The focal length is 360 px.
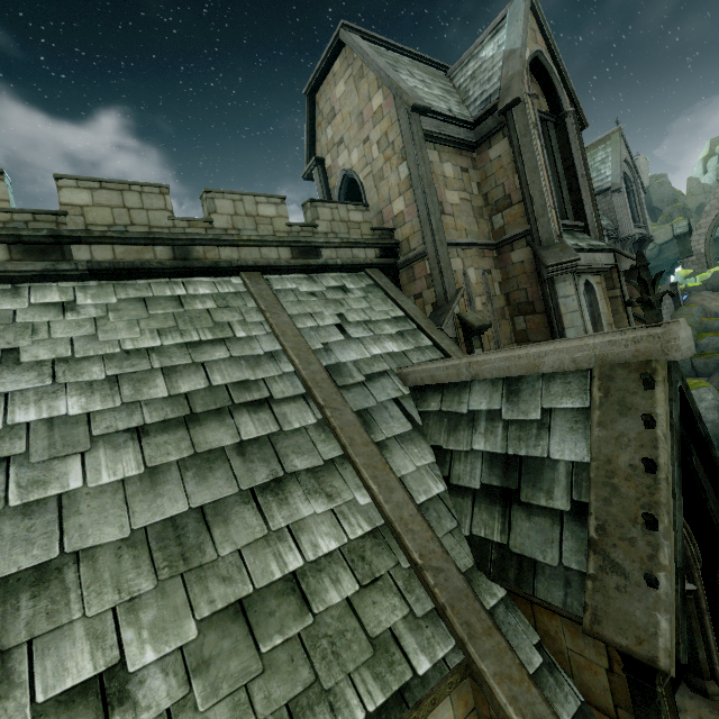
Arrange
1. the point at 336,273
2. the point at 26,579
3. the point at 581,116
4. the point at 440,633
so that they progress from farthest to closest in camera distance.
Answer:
the point at 581,116, the point at 336,273, the point at 440,633, the point at 26,579

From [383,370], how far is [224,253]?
16.8ft

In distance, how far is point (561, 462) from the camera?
16.2 feet

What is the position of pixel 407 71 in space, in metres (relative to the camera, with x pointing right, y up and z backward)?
(1.71, 10.30, -12.84)

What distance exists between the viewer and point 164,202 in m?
8.68

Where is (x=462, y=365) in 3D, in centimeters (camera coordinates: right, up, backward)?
(192, -12, -673)

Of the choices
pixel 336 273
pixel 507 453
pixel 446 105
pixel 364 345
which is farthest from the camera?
pixel 446 105

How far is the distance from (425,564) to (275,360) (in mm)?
4716

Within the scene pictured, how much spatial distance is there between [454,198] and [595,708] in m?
12.1

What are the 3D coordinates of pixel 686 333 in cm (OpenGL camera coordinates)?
(385, 31, -422)

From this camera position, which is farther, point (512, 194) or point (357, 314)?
point (512, 194)

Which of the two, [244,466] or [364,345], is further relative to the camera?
[364,345]

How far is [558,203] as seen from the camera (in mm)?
12922

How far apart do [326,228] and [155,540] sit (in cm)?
921

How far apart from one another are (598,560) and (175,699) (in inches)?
188

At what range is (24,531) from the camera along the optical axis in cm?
429

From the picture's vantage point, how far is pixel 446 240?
11070mm

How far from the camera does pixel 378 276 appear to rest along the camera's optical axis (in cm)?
1169

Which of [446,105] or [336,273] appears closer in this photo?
[336,273]

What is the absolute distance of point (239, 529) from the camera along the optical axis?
4.97 m

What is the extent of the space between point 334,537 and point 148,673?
246 cm

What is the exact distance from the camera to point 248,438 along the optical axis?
6.07 m

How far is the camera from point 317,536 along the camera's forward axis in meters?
5.20
